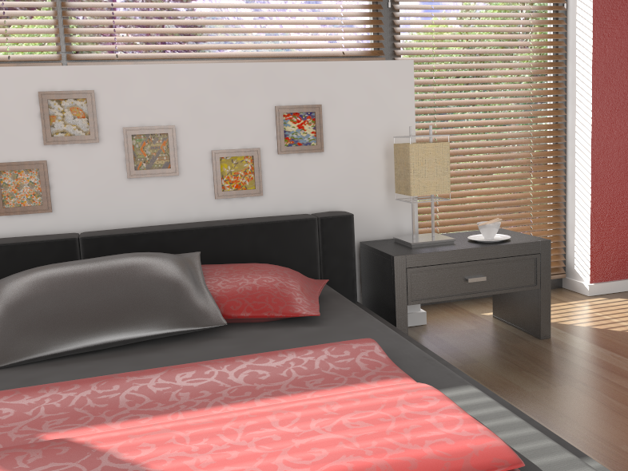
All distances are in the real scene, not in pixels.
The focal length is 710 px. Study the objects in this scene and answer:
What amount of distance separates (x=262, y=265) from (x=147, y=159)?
74cm

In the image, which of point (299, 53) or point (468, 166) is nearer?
point (299, 53)

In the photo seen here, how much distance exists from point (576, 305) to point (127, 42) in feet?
7.99

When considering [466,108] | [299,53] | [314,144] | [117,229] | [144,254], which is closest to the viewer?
[144,254]

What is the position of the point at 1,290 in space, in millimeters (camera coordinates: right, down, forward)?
(-929, 163, 2142)

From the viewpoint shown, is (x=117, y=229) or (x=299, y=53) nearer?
(x=117, y=229)

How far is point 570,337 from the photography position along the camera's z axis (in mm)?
2960

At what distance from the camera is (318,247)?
2.90 metres

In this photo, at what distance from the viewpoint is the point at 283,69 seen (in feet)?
9.69

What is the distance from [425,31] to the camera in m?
3.38

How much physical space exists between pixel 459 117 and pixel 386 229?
756mm

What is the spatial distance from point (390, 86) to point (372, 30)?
389 mm

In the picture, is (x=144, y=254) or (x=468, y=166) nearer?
(x=144, y=254)

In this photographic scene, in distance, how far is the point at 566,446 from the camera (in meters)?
1.58

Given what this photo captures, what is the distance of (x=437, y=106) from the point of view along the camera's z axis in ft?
11.6

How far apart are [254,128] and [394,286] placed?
0.88 meters

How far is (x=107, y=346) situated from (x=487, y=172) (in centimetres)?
221

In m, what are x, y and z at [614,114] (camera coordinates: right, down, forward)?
(1.52, -0.61, 3.53)

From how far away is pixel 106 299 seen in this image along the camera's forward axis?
2.11 metres

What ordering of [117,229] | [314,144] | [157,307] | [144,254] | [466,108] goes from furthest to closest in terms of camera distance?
[466,108]
[314,144]
[117,229]
[144,254]
[157,307]

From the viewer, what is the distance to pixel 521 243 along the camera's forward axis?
2.86 meters

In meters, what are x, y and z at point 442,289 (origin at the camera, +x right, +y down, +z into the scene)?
(0.51, 0.21, 2.80)

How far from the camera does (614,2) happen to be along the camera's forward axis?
11.3ft
